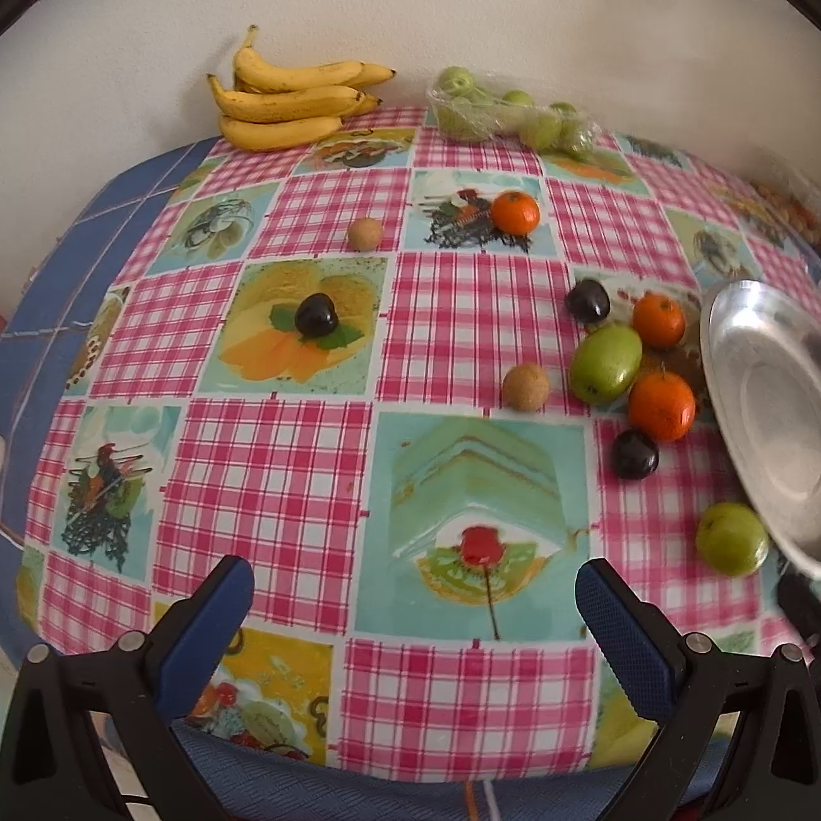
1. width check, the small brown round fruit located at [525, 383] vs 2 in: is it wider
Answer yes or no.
No
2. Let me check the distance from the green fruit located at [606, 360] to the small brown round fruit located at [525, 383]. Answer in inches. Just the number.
1.8
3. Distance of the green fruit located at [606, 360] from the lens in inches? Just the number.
7.0
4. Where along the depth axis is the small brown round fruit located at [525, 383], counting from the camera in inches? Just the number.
7.4
